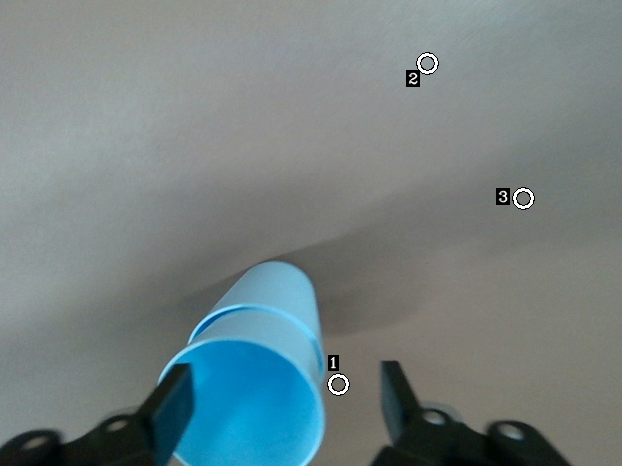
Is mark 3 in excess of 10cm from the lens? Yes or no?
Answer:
yes
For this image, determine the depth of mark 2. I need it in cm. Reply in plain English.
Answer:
The distance from the camera to mark 2 comes out to 22.2cm.
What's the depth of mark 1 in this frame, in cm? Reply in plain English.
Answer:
From the viewpoint of this photo, mark 1 is 29.8cm away.
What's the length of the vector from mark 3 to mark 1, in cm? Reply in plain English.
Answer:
Measured point to point, mark 3 and mark 1 are 19.3cm apart.
